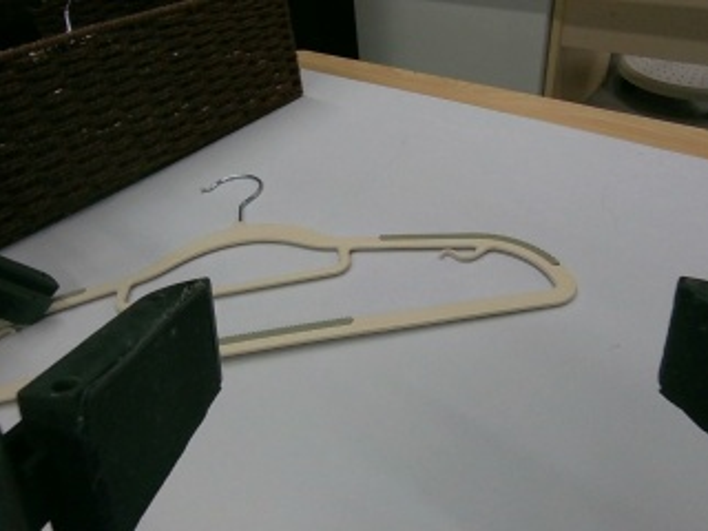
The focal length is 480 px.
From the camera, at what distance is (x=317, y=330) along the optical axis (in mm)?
282

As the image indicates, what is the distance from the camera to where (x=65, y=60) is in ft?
1.220

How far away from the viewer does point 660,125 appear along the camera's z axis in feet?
1.426

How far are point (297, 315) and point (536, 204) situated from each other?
7.46 inches

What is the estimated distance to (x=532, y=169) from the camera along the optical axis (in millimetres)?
377

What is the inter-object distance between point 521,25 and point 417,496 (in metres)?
1.487

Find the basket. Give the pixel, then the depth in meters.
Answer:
(127, 105), 0.414 meters

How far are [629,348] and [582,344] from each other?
0.077 feet

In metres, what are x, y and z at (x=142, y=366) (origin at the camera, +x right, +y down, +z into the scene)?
(-0.030, 0.014, 0.071)

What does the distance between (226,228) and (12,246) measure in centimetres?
17.0

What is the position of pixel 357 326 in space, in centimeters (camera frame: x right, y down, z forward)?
(0.3, 3.5, 28.0)

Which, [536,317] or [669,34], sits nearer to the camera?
[536,317]

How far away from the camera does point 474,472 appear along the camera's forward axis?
207mm

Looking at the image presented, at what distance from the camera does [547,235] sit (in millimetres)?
316

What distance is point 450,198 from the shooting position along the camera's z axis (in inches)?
14.30

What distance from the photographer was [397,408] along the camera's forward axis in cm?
23.7

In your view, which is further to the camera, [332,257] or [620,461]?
[332,257]

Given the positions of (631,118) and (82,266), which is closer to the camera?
(82,266)
